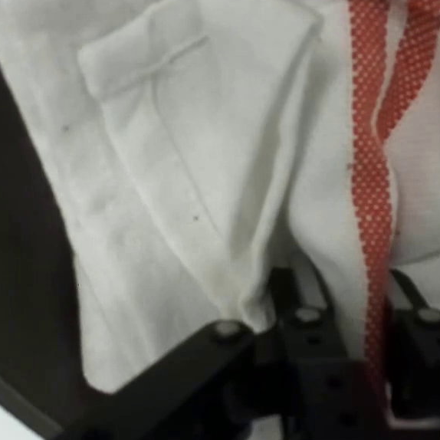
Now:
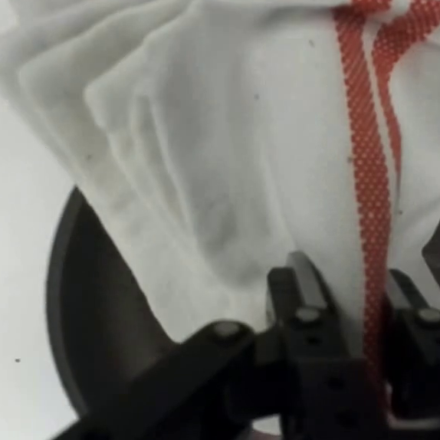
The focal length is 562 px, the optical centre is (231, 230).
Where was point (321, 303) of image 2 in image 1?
on the gripper
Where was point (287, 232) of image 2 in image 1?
moved
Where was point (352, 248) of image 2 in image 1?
moved
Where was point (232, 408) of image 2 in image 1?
on the gripper
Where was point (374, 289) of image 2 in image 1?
on the gripper
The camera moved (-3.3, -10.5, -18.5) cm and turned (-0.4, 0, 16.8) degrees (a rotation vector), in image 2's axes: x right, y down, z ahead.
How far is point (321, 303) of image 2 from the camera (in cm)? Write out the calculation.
Match in image 1: it moves with the camera, so can't triangulate
Estimated depth ≈ 13.6 cm
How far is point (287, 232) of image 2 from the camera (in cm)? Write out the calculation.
Match in image 1: it moved, so can't triangulate
Estimated depth ≈ 16.0 cm
